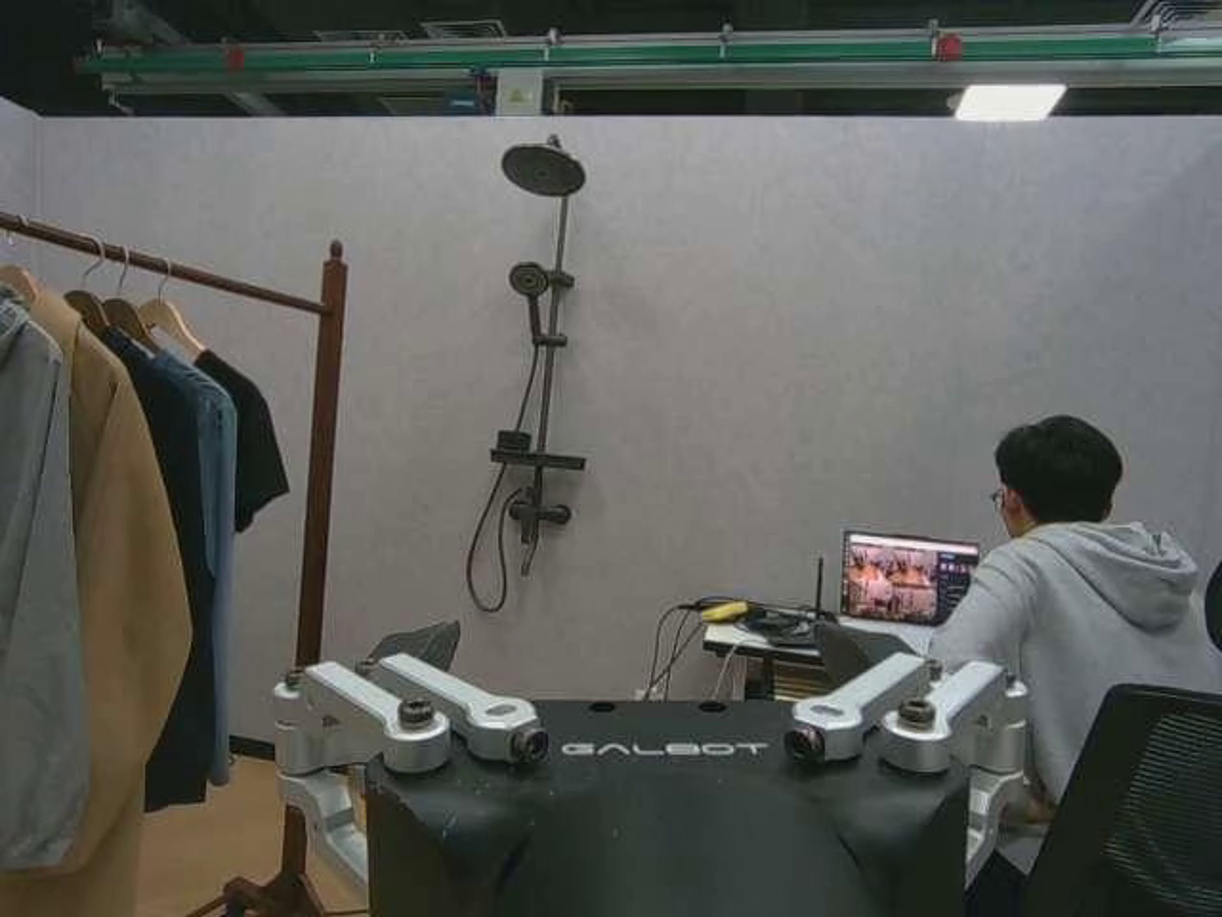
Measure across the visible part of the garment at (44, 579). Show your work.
Actual size ≈ 63.9 cm
Edges: (44, 333), (44, 864)
Size in pixels = 864 − 333 = 531 px
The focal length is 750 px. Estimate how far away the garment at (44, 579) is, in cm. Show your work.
Depth = focal length × actual size / size in pixels = 750 × 63.9 / 531 = 90.3 cm
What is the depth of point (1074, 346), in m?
2.06
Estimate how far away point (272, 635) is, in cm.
255.9
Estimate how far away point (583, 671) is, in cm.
233.4
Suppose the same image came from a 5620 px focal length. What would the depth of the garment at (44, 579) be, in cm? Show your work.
Depth = focal length × actual size / size in pixels = 5620 × 63.9 / 531 = 676.3 cm
